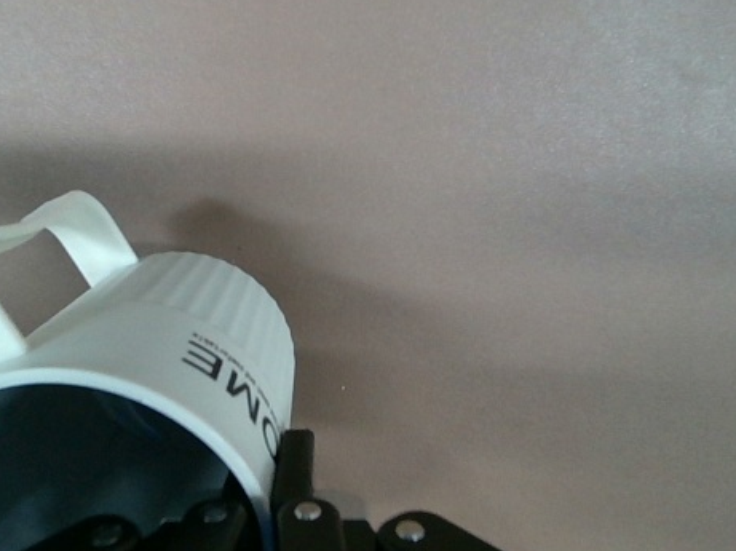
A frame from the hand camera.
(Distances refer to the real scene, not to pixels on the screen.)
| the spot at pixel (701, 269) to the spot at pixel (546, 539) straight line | 11 cm |
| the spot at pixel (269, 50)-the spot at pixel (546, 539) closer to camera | the spot at pixel (269, 50) |
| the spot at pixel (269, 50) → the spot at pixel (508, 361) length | 14 cm |
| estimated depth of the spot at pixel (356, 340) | 23 cm |
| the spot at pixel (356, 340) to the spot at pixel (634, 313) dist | 10 cm |
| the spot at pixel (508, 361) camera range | 23 cm |
